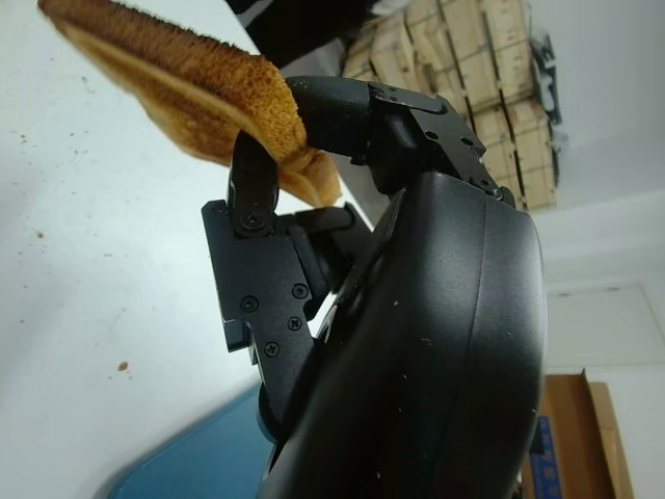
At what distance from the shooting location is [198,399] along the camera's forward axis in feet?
0.82

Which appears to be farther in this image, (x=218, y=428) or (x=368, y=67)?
(x=368, y=67)

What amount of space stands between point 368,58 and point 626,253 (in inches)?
105.94

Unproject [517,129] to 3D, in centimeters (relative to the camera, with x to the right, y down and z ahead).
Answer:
(144.5, -84.1, 228.3)

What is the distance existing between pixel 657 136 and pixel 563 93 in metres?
0.73

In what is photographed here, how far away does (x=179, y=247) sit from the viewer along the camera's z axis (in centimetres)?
25.7

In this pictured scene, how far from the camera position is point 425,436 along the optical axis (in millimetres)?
50

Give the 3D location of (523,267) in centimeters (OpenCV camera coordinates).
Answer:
(4.3, 0.5, 6.6)

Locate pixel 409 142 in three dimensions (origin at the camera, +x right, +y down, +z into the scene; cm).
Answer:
(2.7, -3.1, 9.6)

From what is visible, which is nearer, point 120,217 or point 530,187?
point 120,217

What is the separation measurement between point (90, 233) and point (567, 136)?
10.155 feet

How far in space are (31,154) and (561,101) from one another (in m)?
3.01

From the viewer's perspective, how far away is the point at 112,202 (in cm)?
21.9

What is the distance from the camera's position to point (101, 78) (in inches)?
8.70

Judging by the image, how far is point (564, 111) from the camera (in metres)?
2.29

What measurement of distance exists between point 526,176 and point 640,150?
0.78m

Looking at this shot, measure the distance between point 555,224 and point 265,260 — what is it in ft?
11.10

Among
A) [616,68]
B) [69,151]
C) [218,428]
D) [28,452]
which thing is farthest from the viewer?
[616,68]

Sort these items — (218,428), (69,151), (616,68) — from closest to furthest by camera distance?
(69,151), (218,428), (616,68)

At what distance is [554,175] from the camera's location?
2.40 metres

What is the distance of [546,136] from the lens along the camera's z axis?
2232 millimetres

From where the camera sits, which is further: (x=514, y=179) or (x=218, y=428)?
(x=514, y=179)

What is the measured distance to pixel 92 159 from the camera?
0.21 meters
